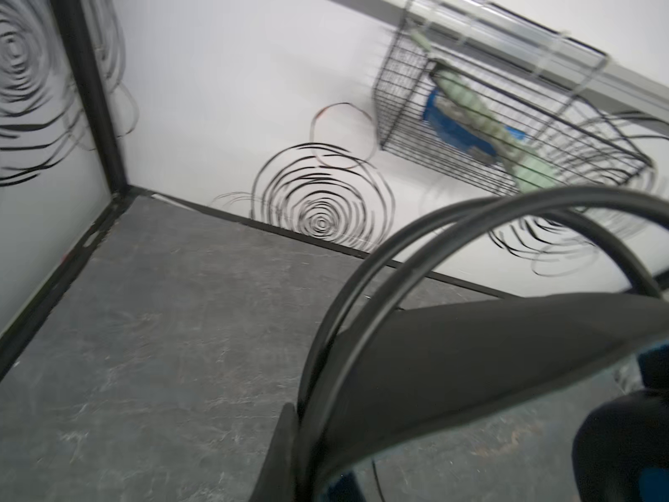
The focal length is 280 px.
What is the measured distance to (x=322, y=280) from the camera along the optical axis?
1.856 feet

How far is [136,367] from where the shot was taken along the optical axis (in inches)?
14.21

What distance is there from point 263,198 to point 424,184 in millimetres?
332

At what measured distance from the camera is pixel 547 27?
0.37 metres

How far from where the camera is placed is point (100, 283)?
0.41 meters

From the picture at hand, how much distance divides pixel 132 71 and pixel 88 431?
498 mm

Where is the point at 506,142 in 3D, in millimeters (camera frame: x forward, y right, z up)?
(308, 174, 104)

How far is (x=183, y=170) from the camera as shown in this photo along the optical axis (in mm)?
553

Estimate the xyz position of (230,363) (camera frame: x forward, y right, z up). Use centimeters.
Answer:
(41.1, -16.1, -16.1)

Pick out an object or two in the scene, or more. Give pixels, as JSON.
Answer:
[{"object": "headband", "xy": [409, 243]}]

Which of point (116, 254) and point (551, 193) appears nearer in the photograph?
point (551, 193)

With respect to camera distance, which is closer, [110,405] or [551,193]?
[551,193]

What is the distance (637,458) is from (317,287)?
1.511ft

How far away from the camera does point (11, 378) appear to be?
0.30 m

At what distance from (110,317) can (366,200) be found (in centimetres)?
49.5

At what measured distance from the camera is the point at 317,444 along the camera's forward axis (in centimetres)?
6.5

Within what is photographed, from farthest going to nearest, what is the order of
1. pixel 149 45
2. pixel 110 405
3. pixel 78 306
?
pixel 149 45, pixel 78 306, pixel 110 405

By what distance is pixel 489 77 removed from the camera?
1.333 ft
